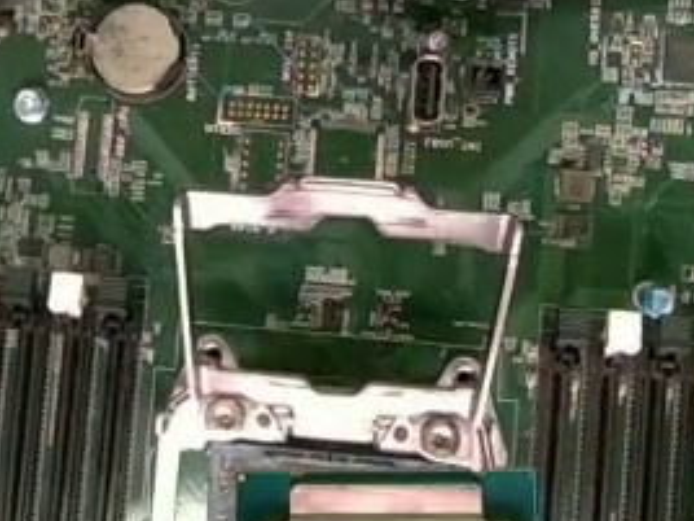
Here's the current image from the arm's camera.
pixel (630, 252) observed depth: 22.8 cm
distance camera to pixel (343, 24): 22.7 cm
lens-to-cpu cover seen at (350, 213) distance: 22.3 cm
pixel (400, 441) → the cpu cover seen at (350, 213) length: 4.9 cm
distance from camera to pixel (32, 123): 22.9 cm
